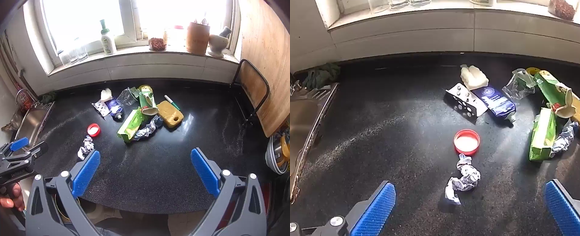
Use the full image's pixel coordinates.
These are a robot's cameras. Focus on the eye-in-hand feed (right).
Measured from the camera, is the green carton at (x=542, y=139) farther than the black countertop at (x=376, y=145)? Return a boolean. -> False
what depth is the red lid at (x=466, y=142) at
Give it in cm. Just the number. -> 36.8
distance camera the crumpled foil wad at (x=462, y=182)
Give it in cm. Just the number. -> 30.4
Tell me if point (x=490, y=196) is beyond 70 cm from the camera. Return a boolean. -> False
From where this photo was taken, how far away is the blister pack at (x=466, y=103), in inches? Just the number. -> 15.9
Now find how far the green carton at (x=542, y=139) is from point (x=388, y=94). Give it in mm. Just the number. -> 389
